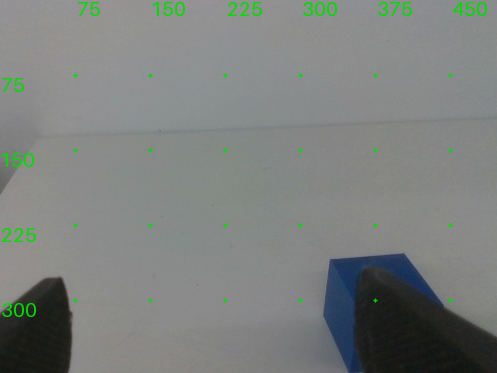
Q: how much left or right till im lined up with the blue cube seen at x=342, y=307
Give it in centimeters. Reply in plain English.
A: 8.6 cm right to line up with the blue cube seen at x=342, y=307.
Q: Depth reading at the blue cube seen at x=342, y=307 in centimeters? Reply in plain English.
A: The camera is 29.9 cm from the blue cube seen at x=342, y=307.
